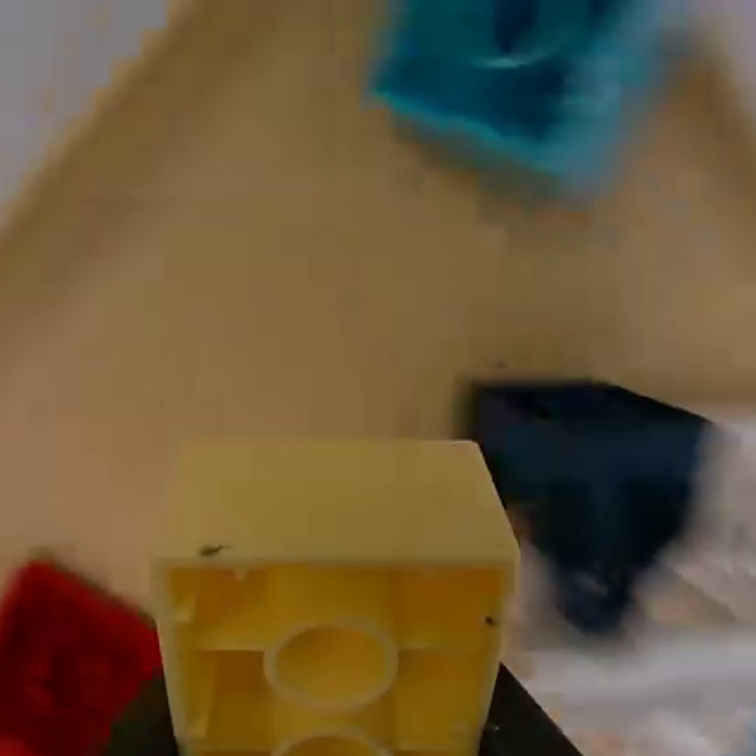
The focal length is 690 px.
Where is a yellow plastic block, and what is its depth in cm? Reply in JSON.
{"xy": [333, 574], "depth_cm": 6.2}
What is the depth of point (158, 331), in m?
0.12
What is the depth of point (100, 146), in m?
0.11
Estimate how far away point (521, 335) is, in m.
0.14
